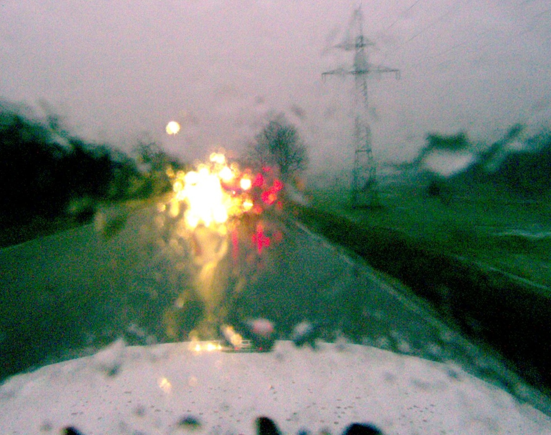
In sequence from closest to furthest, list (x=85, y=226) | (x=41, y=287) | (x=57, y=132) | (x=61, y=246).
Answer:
(x=41, y=287) < (x=61, y=246) < (x=85, y=226) < (x=57, y=132)

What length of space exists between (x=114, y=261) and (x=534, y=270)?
834 inches

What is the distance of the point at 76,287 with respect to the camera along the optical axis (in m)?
6.02

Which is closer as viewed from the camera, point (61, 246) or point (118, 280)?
point (118, 280)

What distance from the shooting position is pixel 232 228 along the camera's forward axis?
18.8 m

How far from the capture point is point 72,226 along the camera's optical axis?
14378mm

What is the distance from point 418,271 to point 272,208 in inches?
468

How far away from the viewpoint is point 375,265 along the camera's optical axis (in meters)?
7.88

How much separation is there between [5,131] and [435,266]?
21.5 metres

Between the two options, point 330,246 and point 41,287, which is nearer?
point 41,287

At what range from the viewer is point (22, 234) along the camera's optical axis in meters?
12.9

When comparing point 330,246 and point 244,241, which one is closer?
point 330,246

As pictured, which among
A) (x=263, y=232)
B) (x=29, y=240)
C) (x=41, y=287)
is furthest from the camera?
(x=263, y=232)

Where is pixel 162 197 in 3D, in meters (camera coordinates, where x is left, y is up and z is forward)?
(10.95, 1.87, 39.65)

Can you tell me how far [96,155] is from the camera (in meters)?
29.7

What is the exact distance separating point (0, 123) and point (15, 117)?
3.22 feet

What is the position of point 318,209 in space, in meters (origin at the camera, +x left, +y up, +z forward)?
(-1.92, 0.44, 20.42)

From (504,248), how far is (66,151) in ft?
94.2

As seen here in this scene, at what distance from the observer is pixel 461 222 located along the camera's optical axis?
151 feet

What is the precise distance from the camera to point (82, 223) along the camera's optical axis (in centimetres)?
1573

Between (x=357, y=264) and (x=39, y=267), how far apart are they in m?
5.85

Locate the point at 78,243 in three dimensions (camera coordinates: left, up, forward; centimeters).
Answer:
(510, -65, 1058)

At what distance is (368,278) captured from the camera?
7215 millimetres
